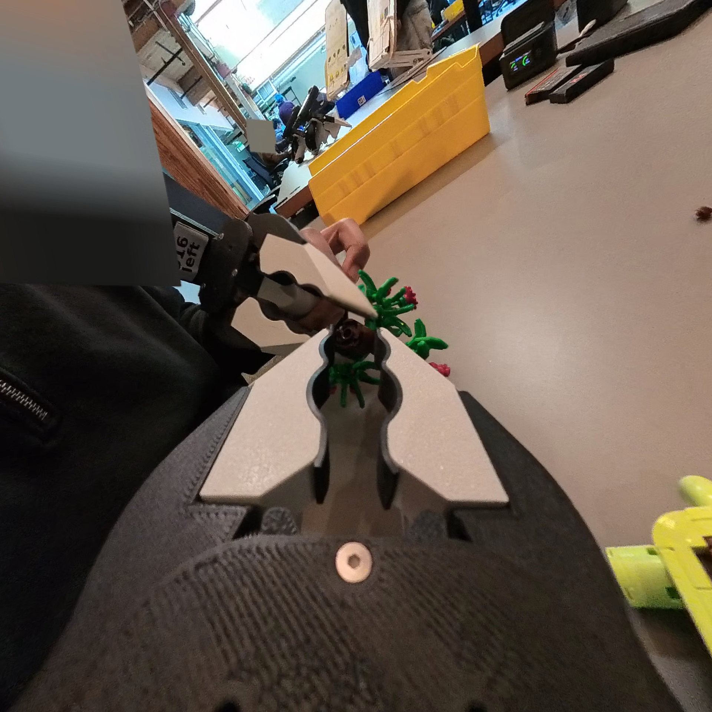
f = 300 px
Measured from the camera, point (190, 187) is one thousand six hundred forty millimetres away.
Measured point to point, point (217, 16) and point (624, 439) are seven thousand one hundred thirty-eight millimetres apart.
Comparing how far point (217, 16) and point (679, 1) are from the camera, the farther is point (217, 16).
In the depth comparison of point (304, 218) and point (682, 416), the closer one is point (682, 416).
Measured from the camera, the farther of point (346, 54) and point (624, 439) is point (346, 54).
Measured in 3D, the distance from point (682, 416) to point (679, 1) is five hundred eleven millimetres.
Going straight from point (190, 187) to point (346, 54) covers one thousand three hundred four millimetres.
